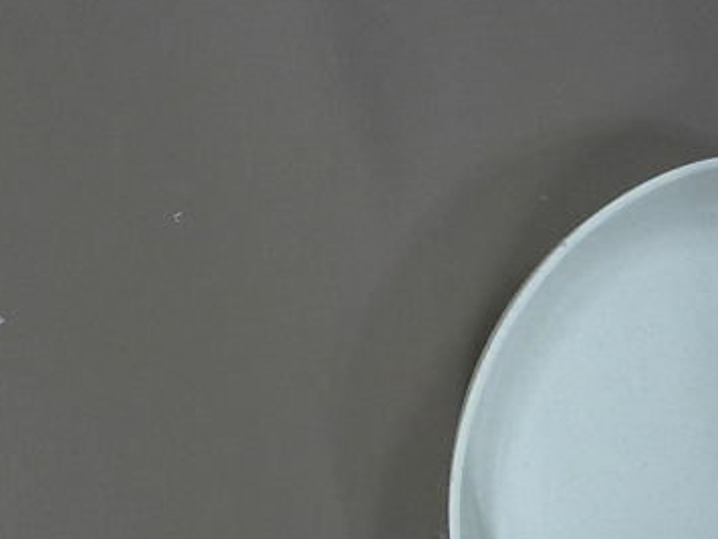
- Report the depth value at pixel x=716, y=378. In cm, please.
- 32.3cm or so.
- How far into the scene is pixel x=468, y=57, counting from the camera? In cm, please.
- Maybe 28.5cm.
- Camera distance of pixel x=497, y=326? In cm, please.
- Depth: 27.3cm.
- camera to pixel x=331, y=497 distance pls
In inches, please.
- 11.3in from the camera.
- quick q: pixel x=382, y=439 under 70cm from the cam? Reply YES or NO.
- YES.
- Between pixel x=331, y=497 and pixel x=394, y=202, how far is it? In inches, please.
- Estimated: 3.6in.
